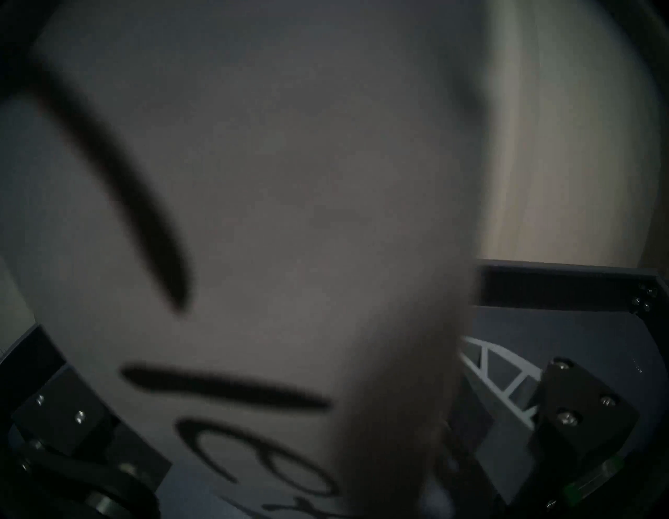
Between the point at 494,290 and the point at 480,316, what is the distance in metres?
0.030

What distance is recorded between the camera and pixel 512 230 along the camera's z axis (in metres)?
1.086

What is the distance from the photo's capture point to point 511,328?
0.224 m

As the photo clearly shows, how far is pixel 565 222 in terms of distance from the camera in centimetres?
94.7

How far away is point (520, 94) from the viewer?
35.78 inches

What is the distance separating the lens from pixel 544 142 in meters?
0.841

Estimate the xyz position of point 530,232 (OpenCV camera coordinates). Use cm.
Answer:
(90.3, -11.4, 102.9)

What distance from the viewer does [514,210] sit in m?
1.056

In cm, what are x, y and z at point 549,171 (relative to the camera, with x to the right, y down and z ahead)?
(90.1, -34.7, 88.4)

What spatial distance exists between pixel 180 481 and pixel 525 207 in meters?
1.333

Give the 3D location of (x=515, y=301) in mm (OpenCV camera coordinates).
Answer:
(186, 44, 232)

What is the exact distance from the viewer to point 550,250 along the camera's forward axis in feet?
3.378

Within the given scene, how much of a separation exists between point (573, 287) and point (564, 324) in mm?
39

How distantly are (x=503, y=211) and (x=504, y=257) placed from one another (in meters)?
0.223

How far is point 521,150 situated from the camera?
96.5 centimetres

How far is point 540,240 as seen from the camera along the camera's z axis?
3.373 feet
